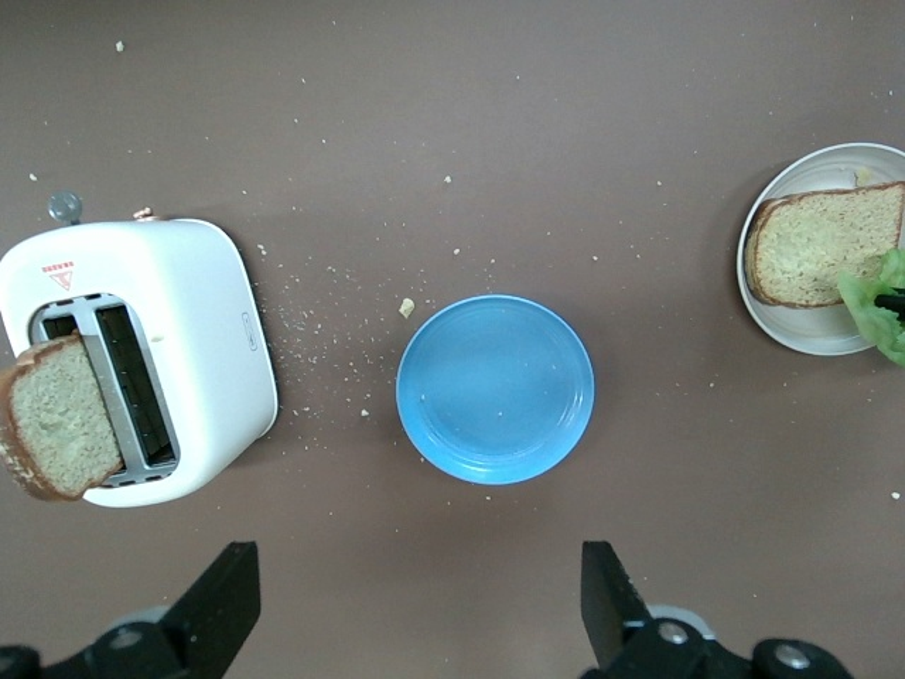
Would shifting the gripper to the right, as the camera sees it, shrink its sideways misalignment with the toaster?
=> No
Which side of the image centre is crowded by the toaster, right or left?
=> Left
